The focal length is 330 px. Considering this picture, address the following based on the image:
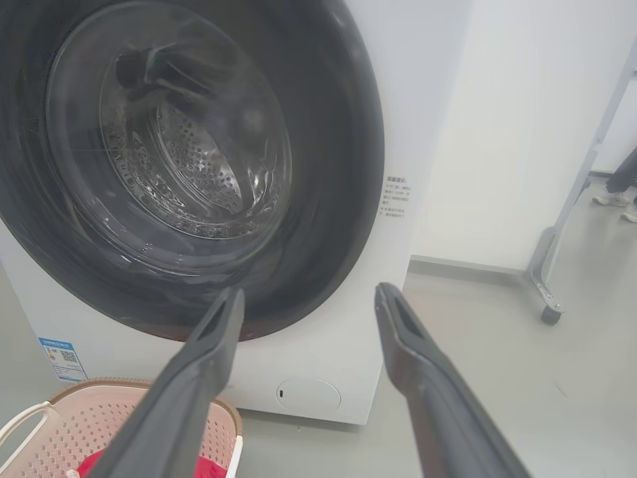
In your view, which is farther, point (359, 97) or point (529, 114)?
point (529, 114)

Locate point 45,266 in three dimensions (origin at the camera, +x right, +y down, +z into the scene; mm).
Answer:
(-342, 34, 388)

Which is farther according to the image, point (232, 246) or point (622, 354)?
point (622, 354)

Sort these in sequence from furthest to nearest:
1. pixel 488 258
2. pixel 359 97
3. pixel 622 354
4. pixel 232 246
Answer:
pixel 488 258
pixel 622 354
pixel 232 246
pixel 359 97

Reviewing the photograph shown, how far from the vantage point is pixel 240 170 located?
422 mm

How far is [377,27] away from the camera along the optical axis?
297mm

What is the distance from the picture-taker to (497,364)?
0.684 m

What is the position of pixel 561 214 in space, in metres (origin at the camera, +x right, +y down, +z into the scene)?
(0.654, -0.065, 0.906)

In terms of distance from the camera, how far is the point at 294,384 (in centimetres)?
53.7

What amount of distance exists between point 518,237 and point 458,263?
6.81 inches

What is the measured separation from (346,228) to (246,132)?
6.69 inches

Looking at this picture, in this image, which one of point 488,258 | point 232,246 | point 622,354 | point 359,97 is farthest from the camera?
point 488,258

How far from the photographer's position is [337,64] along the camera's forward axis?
0.284 m

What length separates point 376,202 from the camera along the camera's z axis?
1.074 ft

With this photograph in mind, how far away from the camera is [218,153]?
1.369 feet

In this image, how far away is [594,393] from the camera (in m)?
0.581

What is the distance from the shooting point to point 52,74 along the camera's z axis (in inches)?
13.35

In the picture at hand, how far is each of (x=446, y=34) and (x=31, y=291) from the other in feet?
2.001

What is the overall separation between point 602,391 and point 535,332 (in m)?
0.184

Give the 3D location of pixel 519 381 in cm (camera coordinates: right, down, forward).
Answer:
(39.5, 28.0, 63.5)

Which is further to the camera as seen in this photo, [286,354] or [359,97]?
[286,354]

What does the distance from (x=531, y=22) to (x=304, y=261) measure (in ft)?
2.463

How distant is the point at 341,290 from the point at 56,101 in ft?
1.296
